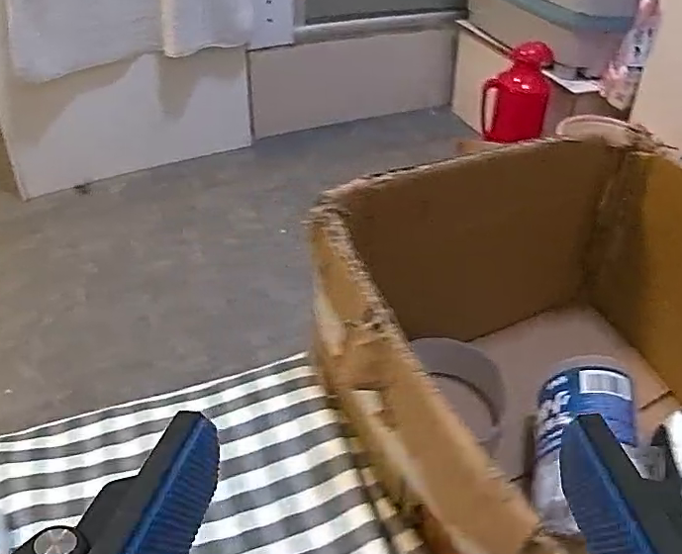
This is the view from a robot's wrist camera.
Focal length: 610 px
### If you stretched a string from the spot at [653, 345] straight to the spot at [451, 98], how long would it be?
56.2 in

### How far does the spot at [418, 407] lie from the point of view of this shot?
8.0 in

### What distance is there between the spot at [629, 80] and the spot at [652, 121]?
4.0 in

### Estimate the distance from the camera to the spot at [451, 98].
66.2 in

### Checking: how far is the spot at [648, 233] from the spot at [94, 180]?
52.1 in

